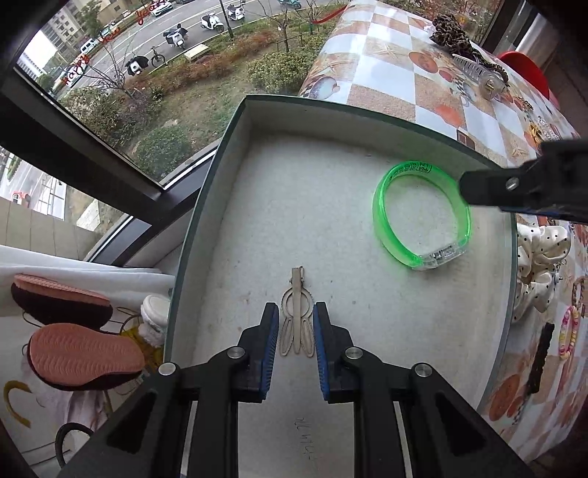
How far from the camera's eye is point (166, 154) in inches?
52.58

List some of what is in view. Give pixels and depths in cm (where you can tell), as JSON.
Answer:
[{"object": "shallow box", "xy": [235, 121], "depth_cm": 12.6}, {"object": "flat silver hair clip", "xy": [296, 316], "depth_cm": 13.5}, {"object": "translucent green bangle", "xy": [382, 217]}]

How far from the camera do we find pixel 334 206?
0.146 m

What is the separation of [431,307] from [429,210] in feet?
0.228

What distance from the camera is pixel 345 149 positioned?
0.500 feet

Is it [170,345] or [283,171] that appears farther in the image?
[283,171]

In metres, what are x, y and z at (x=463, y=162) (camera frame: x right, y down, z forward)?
(0.127, -0.067, 0.128)

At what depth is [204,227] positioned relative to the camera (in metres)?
0.127

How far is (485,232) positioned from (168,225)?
2.412 ft

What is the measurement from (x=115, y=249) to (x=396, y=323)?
2.565 feet

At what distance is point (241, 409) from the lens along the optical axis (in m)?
0.127

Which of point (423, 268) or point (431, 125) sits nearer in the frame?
point (423, 268)

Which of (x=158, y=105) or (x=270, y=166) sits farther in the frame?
(x=158, y=105)

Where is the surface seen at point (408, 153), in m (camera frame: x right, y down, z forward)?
(0.084, -0.073, 0.144)

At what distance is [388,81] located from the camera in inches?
6.64

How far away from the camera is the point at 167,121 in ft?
4.581

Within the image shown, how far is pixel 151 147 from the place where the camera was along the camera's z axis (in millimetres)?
1364

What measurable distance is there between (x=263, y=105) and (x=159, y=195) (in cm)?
55.4
